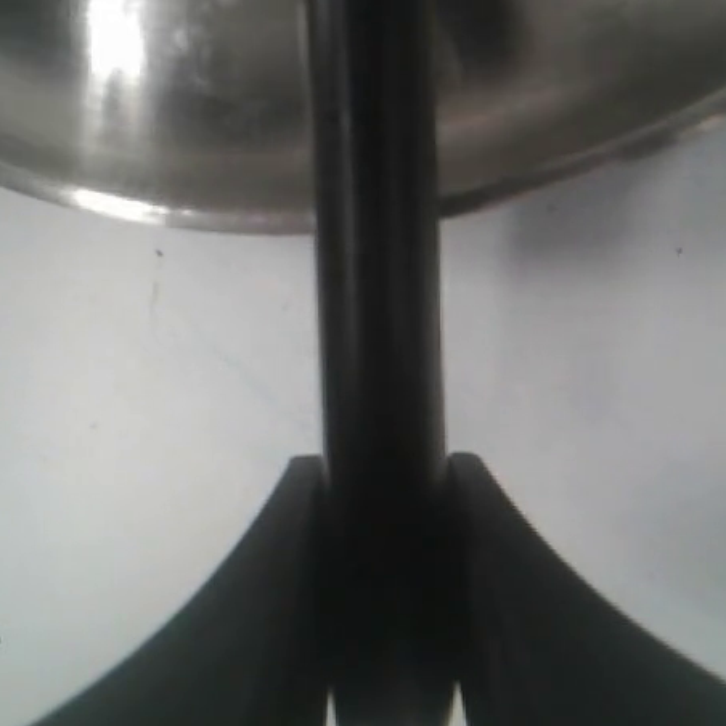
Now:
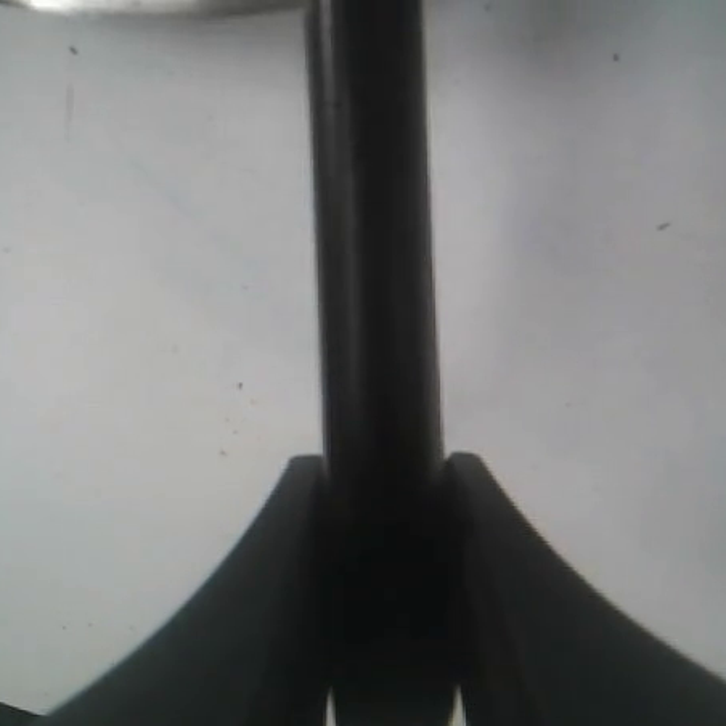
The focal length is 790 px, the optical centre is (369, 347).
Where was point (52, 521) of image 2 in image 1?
hidden
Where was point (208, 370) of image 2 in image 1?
hidden
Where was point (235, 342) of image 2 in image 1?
hidden
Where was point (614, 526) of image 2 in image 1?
hidden
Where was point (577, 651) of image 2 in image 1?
on the gripper
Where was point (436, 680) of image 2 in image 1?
on the gripper
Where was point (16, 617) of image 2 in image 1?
out of view
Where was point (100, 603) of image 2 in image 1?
out of view
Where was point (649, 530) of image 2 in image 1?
out of view
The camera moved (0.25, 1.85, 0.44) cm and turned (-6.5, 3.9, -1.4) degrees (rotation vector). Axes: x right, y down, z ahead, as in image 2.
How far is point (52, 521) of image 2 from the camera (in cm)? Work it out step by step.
Match in image 1: hidden, so can't triangulate
Estimated depth ≈ 17.6 cm
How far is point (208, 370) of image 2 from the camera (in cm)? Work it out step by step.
Match in image 1: hidden, so can't triangulate
Estimated depth ≈ 15.3 cm
